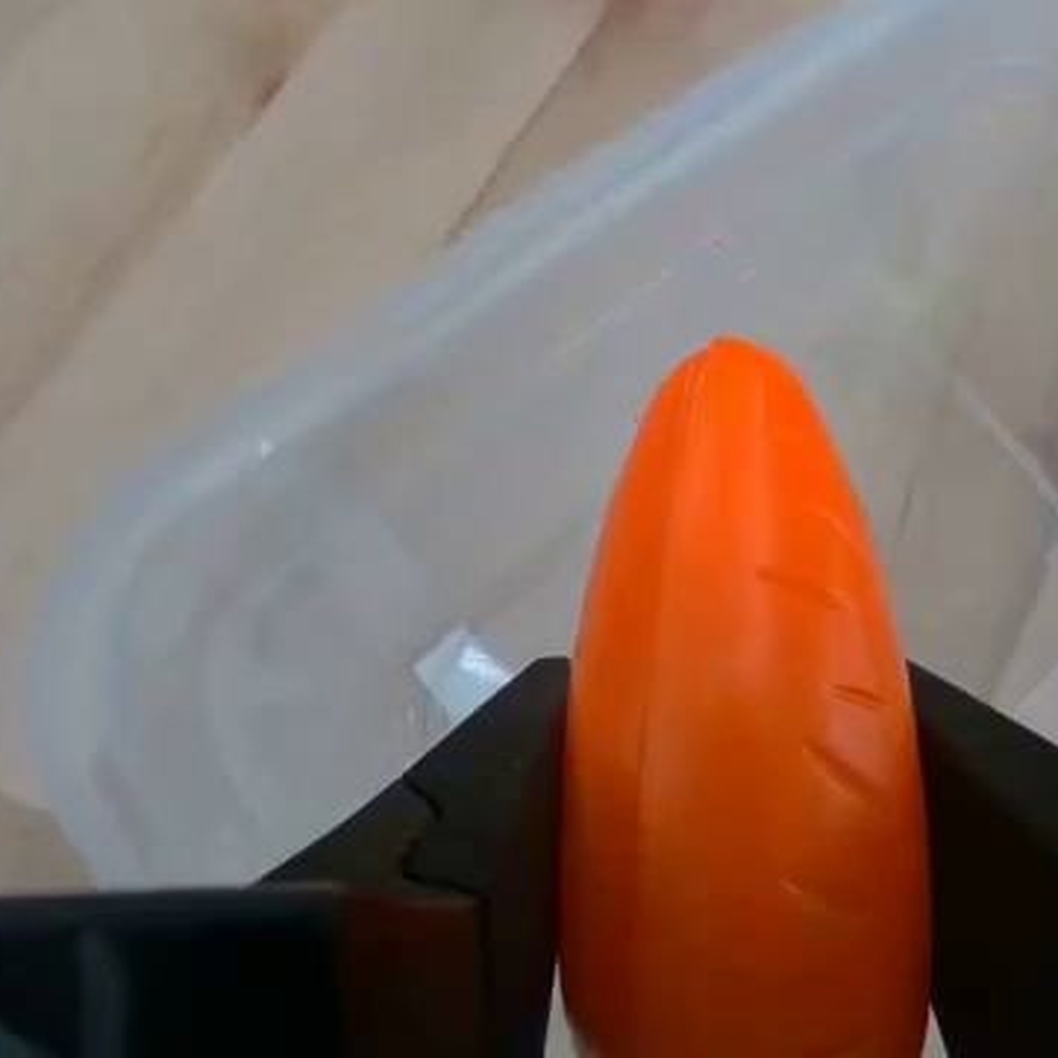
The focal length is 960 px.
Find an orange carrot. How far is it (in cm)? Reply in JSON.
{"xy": [733, 677], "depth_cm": 8.5}
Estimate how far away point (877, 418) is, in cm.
19.5
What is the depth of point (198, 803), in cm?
16.2
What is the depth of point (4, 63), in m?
0.189
